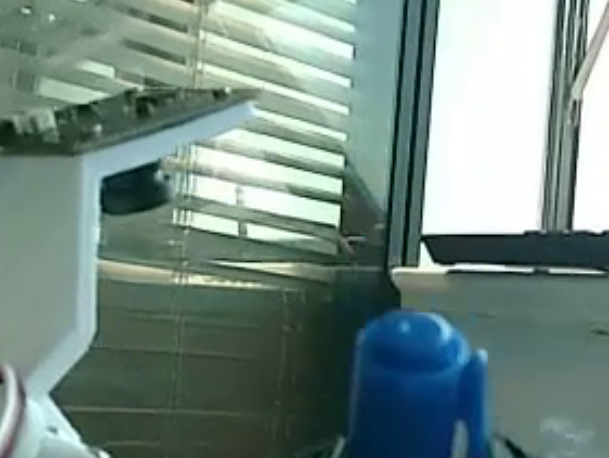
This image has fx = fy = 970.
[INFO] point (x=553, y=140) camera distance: 87 centimeters.
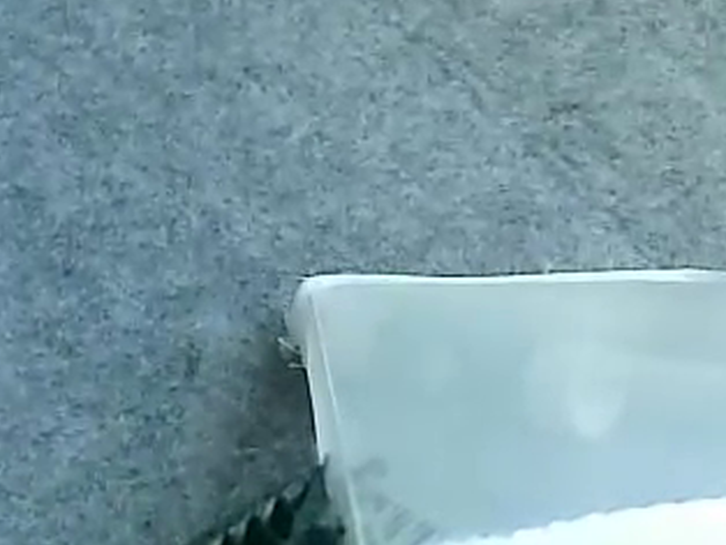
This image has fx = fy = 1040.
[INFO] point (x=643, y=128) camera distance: 34 centimeters.
